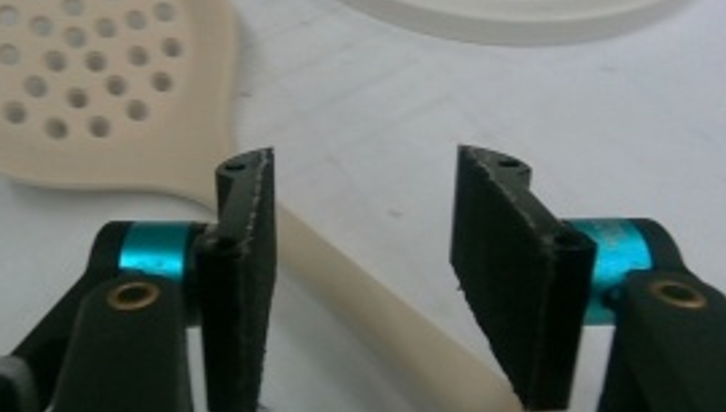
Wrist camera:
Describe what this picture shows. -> Two black gripper jaws with shiny blue parts reach over a beige perforated utensil on a white surface, with the edge of a pale rounded object at the top.
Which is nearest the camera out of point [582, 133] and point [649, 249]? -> point [649, 249]
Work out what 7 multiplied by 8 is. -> 7 multiplied by 8 is 56.
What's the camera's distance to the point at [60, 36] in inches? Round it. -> 7
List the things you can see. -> Beige slotted utensil, pale round-edged object, black gripper jaws, white surface
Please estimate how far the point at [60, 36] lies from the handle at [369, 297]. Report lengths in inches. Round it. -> 5
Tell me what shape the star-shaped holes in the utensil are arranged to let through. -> The holes are round, not star-shaped.
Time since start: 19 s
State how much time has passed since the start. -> 19 seconds have passed since the start.
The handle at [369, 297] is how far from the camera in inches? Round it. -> 6
